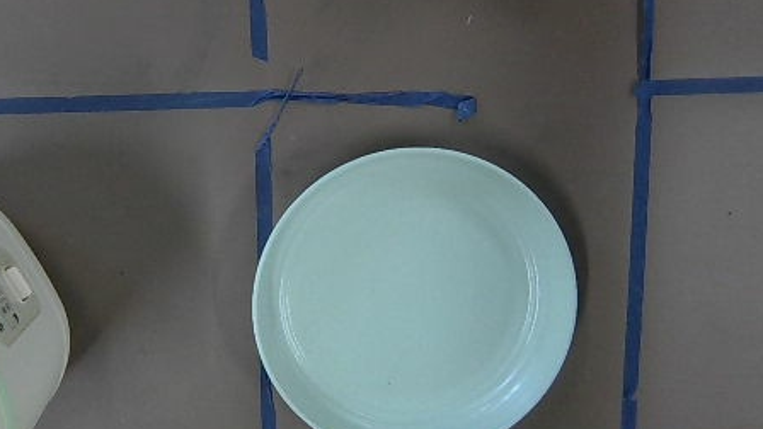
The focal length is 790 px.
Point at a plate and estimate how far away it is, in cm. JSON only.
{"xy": [418, 295], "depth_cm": 50.3}
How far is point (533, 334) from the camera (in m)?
0.50
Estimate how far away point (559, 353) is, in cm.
49.5
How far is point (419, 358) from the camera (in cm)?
50.9
